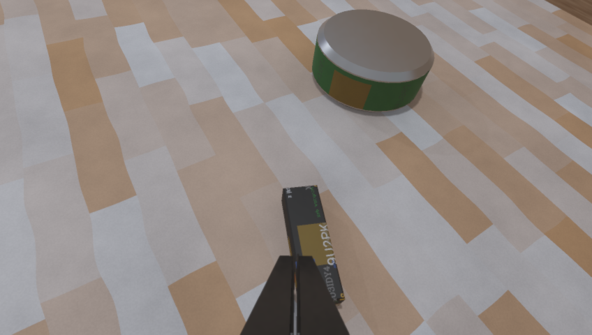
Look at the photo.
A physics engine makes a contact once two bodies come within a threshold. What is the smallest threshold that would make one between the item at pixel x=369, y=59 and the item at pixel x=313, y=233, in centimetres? 7.9
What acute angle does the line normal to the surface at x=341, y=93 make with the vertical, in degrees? 90
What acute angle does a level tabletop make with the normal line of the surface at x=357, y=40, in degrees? 90
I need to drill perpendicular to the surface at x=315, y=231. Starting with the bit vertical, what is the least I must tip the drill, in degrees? 0
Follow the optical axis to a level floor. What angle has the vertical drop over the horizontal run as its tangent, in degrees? 54
